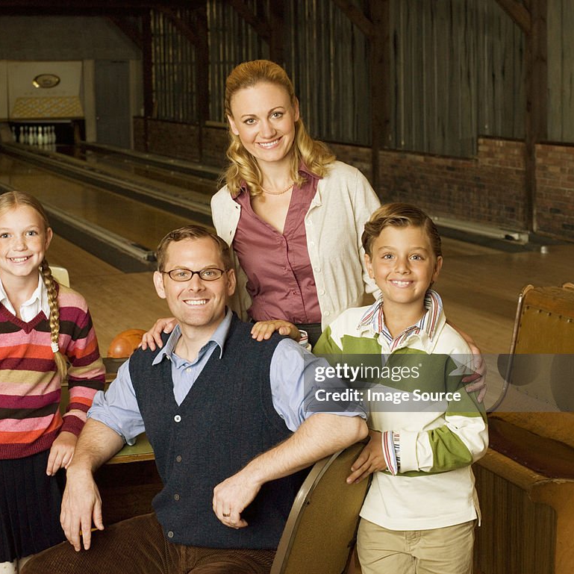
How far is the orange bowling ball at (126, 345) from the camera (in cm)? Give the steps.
Edge pixels: (137, 328), (112, 358)
Real size ≈ 12.6 cm
Size in the image = sqrt((137 - 112)^2 + (358 - 328)^2) = 39 px
Focal length ≈ 970 px
Distance from the camera = focal length * real size / size in the image = 970 * 12.6 / 39 = 313.4 cm
